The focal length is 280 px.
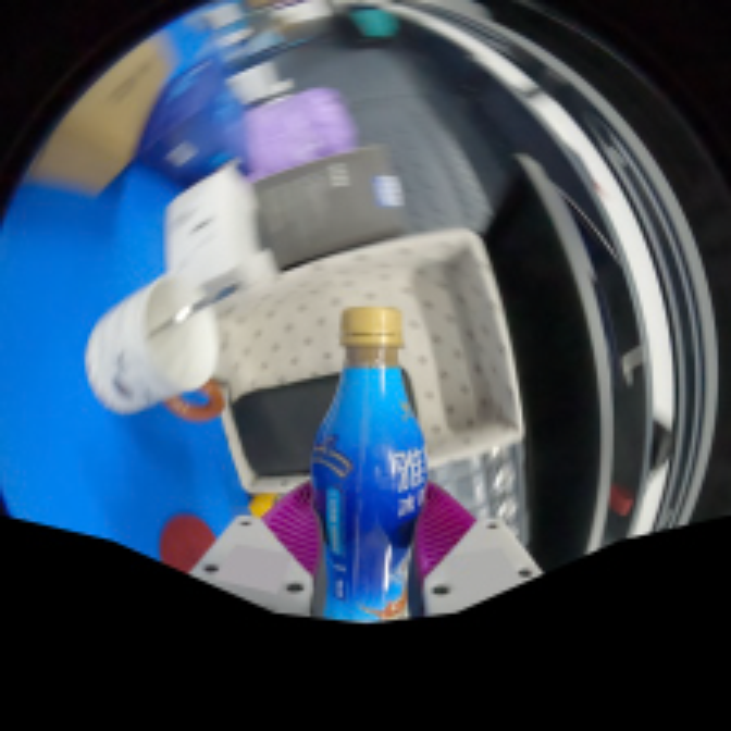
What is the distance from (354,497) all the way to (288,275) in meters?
0.276

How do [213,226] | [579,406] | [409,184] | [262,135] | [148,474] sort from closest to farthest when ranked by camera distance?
1. [148,474]
2. [213,226]
3. [579,406]
4. [262,135]
5. [409,184]

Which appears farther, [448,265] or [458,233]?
[448,265]

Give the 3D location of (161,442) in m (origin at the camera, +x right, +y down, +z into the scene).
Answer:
(-0.193, 0.073, 0.207)

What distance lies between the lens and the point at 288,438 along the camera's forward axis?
0.317 meters

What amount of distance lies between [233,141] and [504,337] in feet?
1.342

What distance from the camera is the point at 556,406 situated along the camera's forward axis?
1.175 ft

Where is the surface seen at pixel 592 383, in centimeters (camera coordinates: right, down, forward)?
(26.0, 2.3, 25.1)

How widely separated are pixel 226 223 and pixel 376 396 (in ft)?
0.912

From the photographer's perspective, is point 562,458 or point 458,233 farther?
point 562,458

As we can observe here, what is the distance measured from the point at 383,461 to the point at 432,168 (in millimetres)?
687

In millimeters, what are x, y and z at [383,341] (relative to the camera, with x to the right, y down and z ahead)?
(6, -9, 108)

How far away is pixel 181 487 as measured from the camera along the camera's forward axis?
21.2 centimetres

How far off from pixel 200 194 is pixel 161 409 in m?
0.255

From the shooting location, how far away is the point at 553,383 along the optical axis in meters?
0.359

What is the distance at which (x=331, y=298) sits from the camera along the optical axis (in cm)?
38.6

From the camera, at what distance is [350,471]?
0.098m

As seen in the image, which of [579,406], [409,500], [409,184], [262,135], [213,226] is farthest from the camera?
[409,184]

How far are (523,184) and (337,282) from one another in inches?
11.19

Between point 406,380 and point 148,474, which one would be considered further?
point 406,380

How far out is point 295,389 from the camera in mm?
317

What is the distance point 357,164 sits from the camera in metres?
0.317

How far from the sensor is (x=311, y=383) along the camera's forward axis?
316 millimetres
